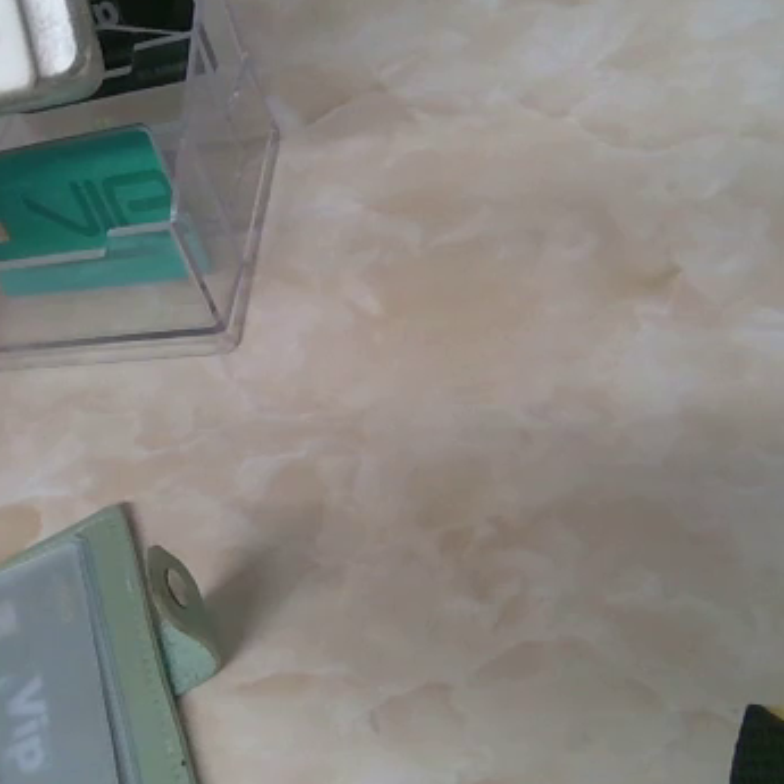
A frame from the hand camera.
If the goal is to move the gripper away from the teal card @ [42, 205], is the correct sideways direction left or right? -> right
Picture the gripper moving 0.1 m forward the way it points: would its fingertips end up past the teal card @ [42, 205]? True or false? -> false
